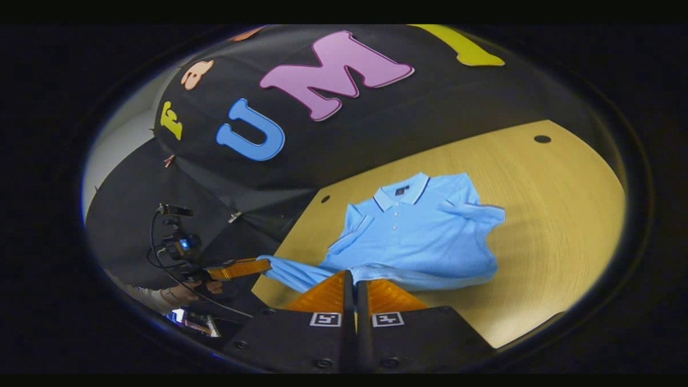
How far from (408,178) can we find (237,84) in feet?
2.20

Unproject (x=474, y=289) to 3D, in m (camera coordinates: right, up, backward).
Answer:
(0.195, -0.163, -0.186)

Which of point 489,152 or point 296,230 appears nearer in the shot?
point 489,152

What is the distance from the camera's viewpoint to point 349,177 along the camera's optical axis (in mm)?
828

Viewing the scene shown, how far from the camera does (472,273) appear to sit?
205mm

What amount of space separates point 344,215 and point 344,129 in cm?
33.9

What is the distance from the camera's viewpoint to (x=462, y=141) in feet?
1.66

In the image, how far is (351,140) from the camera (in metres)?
0.61

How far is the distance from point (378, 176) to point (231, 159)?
0.67 m

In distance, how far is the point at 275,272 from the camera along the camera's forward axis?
33.6cm

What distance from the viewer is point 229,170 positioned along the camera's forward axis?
77.7cm

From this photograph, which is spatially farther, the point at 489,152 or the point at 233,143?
the point at 233,143

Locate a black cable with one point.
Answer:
[209, 299]

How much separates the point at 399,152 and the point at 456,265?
1.653ft

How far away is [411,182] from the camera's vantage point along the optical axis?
508mm

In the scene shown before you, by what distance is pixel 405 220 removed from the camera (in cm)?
42.1

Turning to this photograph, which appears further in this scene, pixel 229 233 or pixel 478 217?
pixel 229 233

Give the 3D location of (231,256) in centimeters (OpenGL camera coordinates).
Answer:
(-79.8, -48.8, -103.3)
